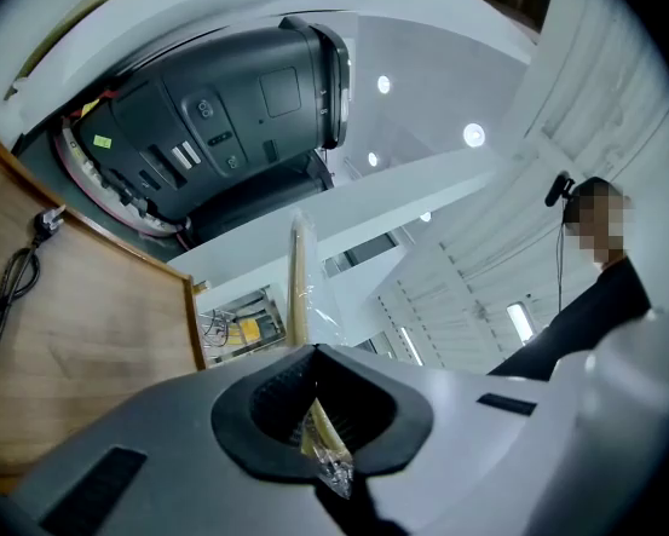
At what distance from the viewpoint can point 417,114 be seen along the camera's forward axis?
8.491 feet

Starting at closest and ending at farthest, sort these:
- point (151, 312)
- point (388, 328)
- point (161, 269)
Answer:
point (151, 312)
point (161, 269)
point (388, 328)

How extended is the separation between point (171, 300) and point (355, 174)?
4933 millimetres

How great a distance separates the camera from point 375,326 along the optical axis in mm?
5192

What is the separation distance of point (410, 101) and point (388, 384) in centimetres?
419.9

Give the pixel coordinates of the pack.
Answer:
(300,276)

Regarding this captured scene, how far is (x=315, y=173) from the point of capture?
101.9cm

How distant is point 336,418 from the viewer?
8.8cm

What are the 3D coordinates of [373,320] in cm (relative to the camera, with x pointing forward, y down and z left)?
(524.4, 152.4, -114.3)

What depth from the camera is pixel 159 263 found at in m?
0.25

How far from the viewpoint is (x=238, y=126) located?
468 mm

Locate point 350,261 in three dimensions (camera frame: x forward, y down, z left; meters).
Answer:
(5.780, -0.192, -0.501)

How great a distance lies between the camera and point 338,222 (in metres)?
0.76

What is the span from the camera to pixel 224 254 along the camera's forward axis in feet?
2.27

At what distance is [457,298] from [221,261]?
3.02m

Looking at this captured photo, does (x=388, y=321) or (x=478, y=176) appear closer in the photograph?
(x=478, y=176)

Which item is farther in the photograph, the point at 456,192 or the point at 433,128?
the point at 433,128

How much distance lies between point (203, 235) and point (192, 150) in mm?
632
